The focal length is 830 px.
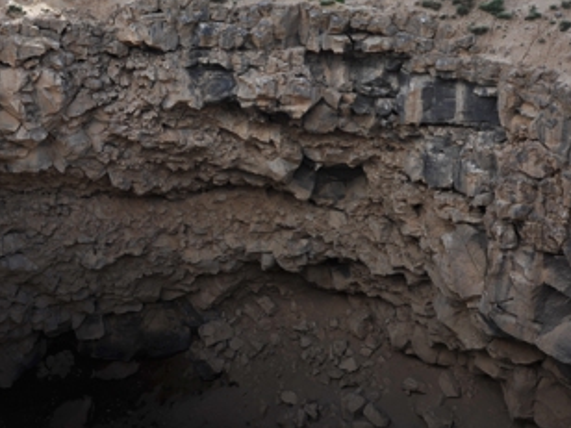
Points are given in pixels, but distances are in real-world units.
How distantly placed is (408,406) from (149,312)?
7571mm

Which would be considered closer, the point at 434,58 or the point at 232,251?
the point at 434,58

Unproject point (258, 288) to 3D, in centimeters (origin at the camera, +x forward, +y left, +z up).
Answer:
(2488, 87, -215)

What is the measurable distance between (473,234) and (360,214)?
10.5 feet

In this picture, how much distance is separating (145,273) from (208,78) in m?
6.30

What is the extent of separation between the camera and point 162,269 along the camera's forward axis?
78.0 ft

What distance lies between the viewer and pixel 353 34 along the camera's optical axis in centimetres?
2011

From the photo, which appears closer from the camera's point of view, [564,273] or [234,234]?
[564,273]

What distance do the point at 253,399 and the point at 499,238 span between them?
8754 millimetres

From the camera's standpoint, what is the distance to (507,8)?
20045 millimetres

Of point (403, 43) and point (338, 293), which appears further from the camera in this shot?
point (338, 293)

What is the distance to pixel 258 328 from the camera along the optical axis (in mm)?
24837

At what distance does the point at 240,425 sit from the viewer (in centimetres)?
2396

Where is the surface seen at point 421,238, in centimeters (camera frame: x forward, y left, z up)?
(2144, -322, -54)

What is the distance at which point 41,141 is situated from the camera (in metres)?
20.7

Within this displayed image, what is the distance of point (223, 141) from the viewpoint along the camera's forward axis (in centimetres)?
2166

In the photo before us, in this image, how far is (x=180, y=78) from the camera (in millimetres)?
20670

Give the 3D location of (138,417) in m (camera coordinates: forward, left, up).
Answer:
(24.21, 4.32, -5.90)

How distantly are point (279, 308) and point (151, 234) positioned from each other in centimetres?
444

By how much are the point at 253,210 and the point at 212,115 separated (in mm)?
3190

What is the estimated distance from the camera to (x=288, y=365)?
2454 cm
